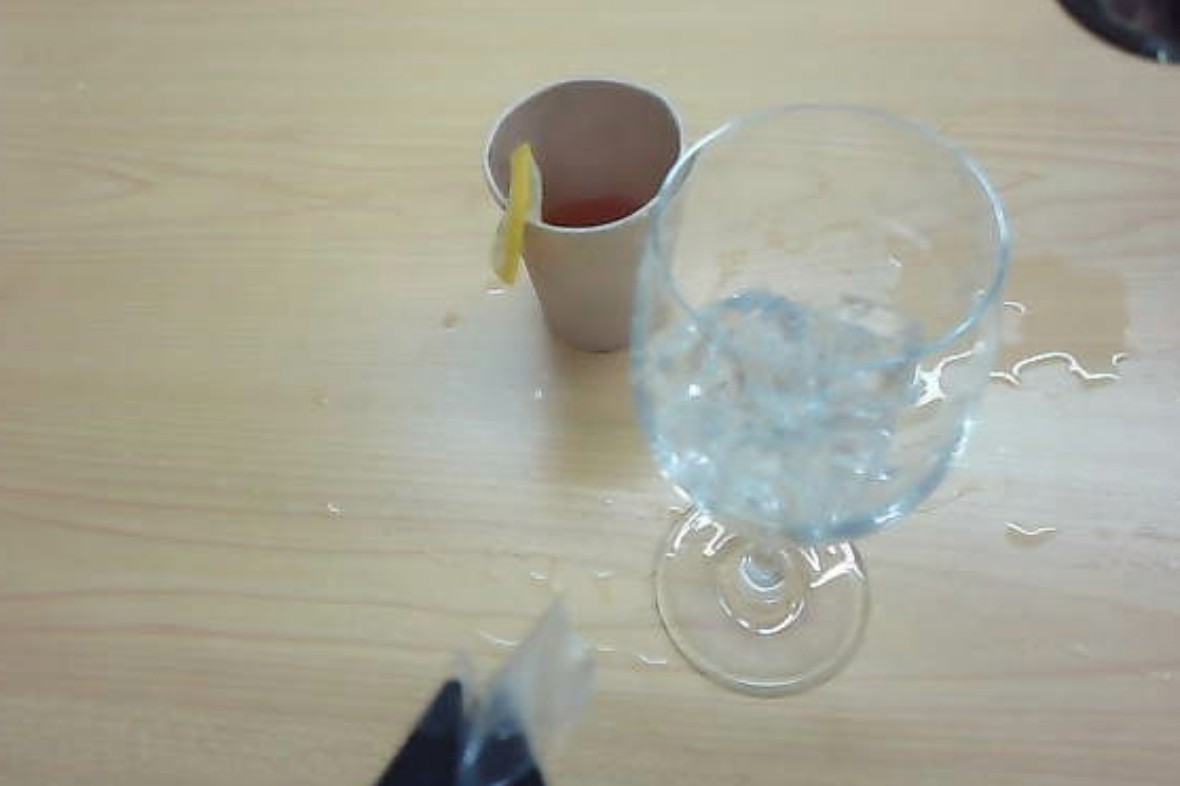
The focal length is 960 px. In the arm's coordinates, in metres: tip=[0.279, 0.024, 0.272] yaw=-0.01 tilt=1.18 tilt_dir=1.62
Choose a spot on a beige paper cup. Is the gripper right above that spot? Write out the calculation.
Beige paper cup: pixel (605, 142)
Where the gripper would land: below the image
Offset right in the image ≈ 0.000 m
Offset up in the image ≈ 0.269 m
Image right, in the arm's axes = (cos(yaw), sin(yaw)) = (cos(-0.01), sin(-0.01)) = (1.000, -0.010)
Image up, in the arm's axes = (-sin(yaw), cos(yaw)) = (0.010, 1.000)
Move = offset right * image right + offset up * image up = 0.000 * (1.000, -0.010) + 0.269 * (0.010, 1.000) = (0.003, 0.269) m
Target = tip + move = (0.279, 0.024) + (0.003, 0.269) = (0.282, 0.293) m
Distance to move = sqrt(0.003^2 + 0.269^2) = 0.269 m
Lined up (within 0.02 m)? 0.269 >= 0.02, so no
